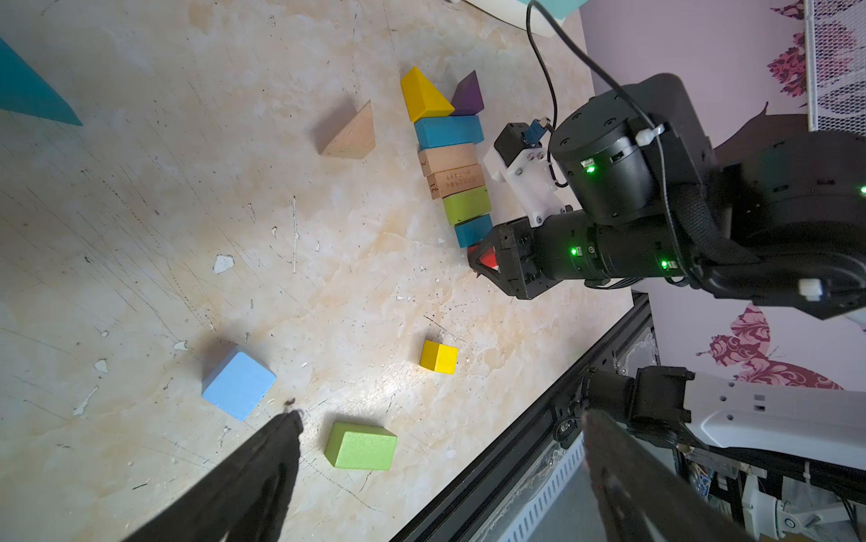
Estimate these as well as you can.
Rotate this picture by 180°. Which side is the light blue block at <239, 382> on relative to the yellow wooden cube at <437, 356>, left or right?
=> right
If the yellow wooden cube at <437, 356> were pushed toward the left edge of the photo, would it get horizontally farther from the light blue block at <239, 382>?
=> no
